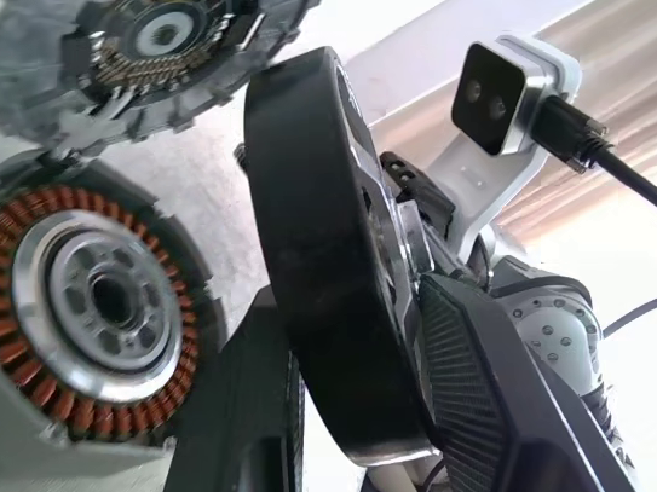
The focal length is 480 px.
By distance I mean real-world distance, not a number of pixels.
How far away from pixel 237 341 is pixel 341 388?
0.017m

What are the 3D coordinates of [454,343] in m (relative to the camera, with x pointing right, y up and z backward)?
(0.020, -0.015, -0.075)

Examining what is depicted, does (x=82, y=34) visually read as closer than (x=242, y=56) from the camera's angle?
Yes

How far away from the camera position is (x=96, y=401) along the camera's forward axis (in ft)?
0.385

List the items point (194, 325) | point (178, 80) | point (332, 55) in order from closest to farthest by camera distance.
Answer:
point (332, 55)
point (178, 80)
point (194, 325)

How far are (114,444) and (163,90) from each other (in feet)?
0.309

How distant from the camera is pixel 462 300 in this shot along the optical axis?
0.081 m

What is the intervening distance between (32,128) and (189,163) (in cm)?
15.9

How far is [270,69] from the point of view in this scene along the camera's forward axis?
0.089 meters

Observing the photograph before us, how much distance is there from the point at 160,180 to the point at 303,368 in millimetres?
180

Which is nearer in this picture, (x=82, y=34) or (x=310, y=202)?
(x=310, y=202)

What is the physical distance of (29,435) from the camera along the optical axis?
103 mm

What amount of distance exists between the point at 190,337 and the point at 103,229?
4.6 cm

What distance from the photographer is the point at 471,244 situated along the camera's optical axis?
232 mm

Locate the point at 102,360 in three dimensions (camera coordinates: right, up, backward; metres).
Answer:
(-0.059, -0.030, -0.122)

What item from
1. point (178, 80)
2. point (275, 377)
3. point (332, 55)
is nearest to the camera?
point (275, 377)

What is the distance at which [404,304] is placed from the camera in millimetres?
84

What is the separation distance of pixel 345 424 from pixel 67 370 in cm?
7.7

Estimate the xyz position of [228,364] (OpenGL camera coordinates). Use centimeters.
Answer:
(-1.4, -1.7, -6.7)

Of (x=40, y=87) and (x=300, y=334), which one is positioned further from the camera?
(x=40, y=87)

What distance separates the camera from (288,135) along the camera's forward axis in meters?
0.074

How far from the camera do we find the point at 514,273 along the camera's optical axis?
0.863 feet

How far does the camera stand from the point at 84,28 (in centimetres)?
9.2
